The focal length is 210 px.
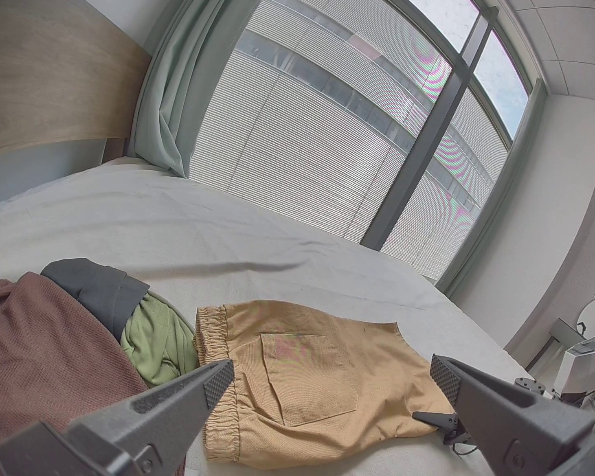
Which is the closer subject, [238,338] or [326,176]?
[238,338]

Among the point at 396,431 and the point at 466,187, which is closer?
the point at 396,431

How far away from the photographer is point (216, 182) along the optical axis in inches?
42.76

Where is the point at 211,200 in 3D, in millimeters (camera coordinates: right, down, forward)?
(-340, -148, 820)

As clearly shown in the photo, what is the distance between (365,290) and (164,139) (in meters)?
1.03

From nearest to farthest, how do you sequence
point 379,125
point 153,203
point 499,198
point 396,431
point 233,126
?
1. point 396,431
2. point 153,203
3. point 233,126
4. point 379,125
5. point 499,198

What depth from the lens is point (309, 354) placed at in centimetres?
27.4

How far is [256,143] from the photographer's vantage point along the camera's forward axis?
1.06m

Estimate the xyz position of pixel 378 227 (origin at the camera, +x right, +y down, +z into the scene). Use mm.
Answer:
(572, -79, 1434)

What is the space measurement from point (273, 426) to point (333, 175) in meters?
1.25

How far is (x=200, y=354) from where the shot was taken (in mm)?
199

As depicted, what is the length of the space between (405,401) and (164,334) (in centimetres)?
35.5

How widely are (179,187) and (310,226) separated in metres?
0.67

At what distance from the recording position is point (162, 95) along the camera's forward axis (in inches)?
28.61

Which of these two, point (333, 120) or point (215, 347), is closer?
point (215, 347)

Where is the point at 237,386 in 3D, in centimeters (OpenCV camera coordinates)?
(-6.4, 14.3, 17.7)

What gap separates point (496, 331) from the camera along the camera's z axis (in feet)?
3.98

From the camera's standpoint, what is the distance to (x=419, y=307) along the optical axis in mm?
732

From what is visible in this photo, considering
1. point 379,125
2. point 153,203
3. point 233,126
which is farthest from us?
point 379,125

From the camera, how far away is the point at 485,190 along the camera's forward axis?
150.4 centimetres

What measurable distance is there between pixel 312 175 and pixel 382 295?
80.8 centimetres

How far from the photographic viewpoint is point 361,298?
59.9cm

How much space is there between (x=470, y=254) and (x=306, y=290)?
189.6 centimetres
